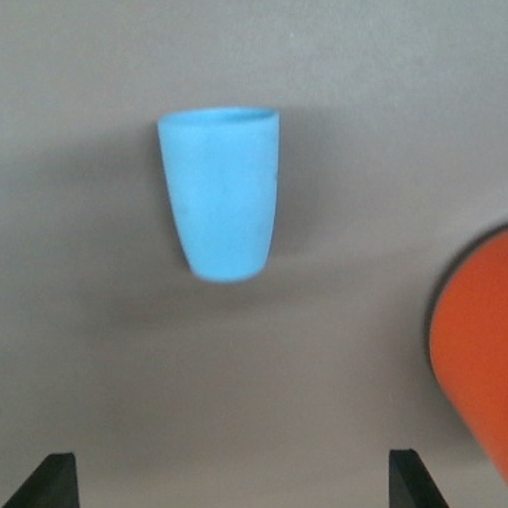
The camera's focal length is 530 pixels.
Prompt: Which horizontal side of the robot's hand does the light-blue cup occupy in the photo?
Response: left

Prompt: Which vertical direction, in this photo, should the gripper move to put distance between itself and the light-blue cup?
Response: down

